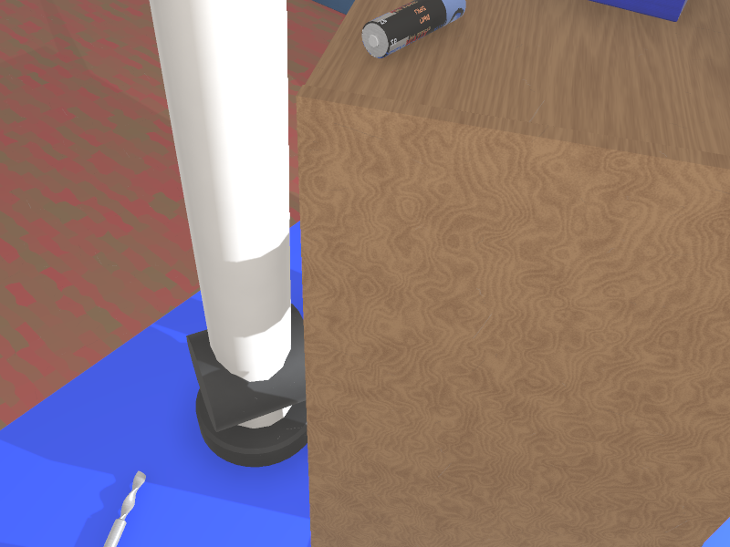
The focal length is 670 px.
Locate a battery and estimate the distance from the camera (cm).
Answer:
(409,25), 25.9 cm

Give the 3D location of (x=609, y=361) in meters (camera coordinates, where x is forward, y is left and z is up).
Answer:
(0.297, -0.108, -0.039)

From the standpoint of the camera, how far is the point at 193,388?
774mm

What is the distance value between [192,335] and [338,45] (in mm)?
448

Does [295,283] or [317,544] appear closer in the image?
[317,544]

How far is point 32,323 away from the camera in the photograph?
1600 millimetres

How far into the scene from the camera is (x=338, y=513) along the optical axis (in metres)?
0.47

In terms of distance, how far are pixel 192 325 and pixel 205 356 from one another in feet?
0.71

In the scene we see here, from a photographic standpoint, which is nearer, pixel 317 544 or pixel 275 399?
pixel 317 544

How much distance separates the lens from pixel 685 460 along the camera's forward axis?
0.33m

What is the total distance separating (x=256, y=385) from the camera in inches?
25.22

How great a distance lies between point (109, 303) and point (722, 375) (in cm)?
157.5

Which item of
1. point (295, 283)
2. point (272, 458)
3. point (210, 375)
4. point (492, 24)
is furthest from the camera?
point (295, 283)

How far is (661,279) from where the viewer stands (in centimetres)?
25.8

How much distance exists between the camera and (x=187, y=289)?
1697 millimetres

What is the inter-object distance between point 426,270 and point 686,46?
0.14 m

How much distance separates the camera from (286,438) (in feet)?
2.28

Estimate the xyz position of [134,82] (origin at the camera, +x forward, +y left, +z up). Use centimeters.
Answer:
(237.2, 81.4, 67.5)
